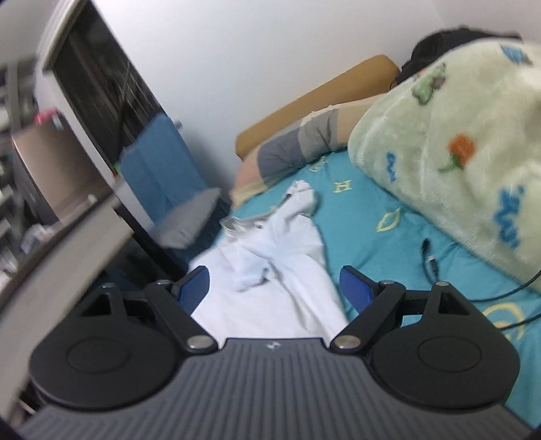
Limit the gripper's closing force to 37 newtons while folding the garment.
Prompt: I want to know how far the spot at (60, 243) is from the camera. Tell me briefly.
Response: The depth is 611 mm.

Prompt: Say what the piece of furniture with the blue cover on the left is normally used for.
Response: Sitting on

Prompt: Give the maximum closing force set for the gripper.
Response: 37 newtons

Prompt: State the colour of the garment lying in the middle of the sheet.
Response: White

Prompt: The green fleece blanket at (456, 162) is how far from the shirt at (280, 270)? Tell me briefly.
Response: 331 mm or so.

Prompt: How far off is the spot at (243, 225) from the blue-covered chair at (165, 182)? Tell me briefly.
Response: Estimated: 926 mm.

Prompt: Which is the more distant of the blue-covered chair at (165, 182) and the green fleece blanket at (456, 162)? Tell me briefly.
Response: It would be the blue-covered chair.

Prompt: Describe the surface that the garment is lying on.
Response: It is lying on a bed covered with a teal patterned sheet.

